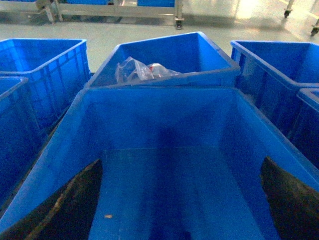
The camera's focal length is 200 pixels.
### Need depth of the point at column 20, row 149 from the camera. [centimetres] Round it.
approx. 43 cm

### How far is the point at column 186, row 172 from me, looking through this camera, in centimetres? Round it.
approx. 44 cm

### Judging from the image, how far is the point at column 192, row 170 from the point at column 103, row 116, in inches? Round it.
approx. 9 in

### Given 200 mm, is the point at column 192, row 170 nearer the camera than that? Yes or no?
no

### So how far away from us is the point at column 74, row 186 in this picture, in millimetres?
approx. 78 mm

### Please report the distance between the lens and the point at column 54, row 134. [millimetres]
approx. 281 mm

